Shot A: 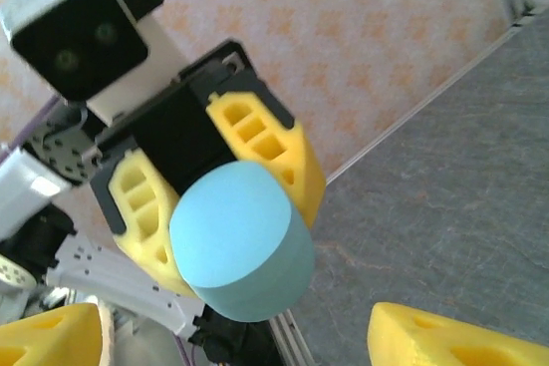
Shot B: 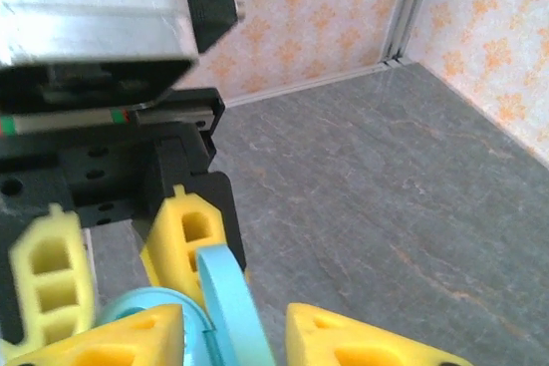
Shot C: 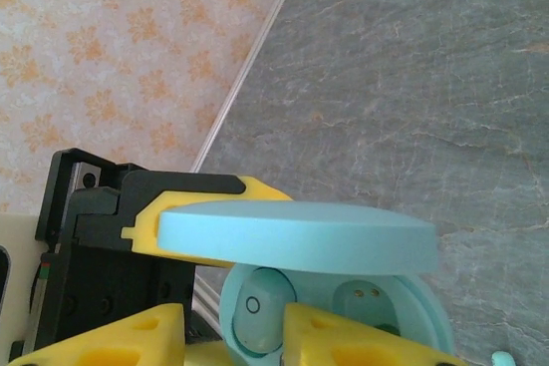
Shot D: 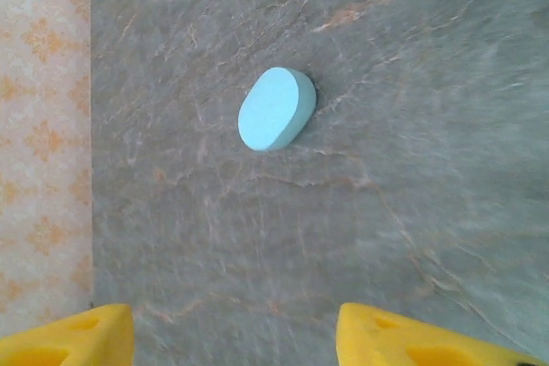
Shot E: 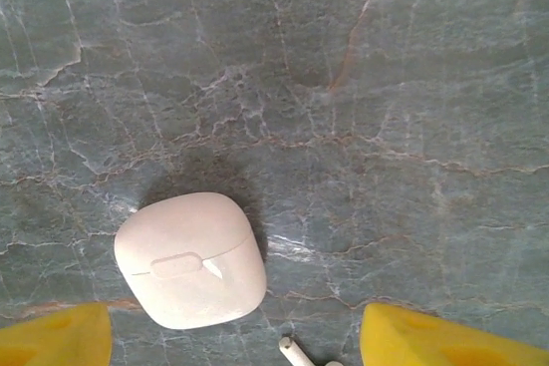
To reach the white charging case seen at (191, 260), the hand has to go left.
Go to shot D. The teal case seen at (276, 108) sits eighteen centimetres from the gripper's fingertips.
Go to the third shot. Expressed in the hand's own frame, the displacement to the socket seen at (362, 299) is three centimetres to the right, one centimetre up and zero centimetres forward.
